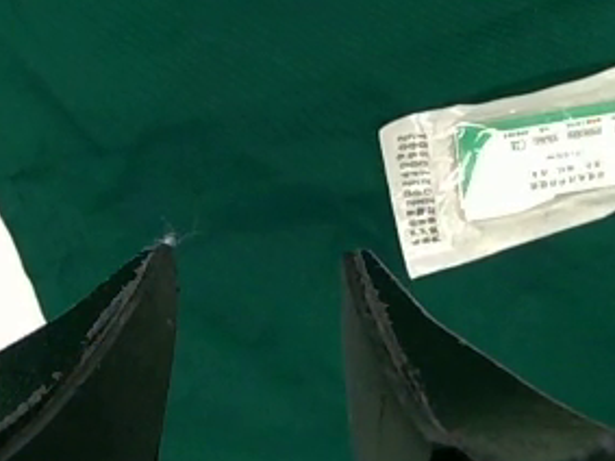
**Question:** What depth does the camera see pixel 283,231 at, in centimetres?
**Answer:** 31.5 centimetres.

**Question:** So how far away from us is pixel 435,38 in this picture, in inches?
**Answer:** 11.5 inches.

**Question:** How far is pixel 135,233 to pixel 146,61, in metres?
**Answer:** 0.063 metres.

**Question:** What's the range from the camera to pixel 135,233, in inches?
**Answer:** 12.3 inches.

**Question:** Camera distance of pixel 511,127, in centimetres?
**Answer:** 30.0 centimetres.

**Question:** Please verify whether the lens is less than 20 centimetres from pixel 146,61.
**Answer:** Nope.

